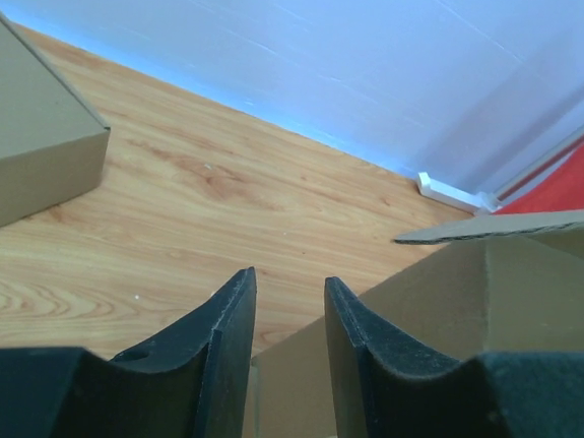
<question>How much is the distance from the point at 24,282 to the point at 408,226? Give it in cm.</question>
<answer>About 49.0 cm.</answer>
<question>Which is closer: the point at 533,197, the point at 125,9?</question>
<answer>It looks like the point at 125,9 is nearer.</answer>
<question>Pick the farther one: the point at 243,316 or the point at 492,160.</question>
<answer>The point at 492,160 is more distant.</answer>
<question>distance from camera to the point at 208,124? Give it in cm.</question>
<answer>49.7 cm from the camera.</answer>
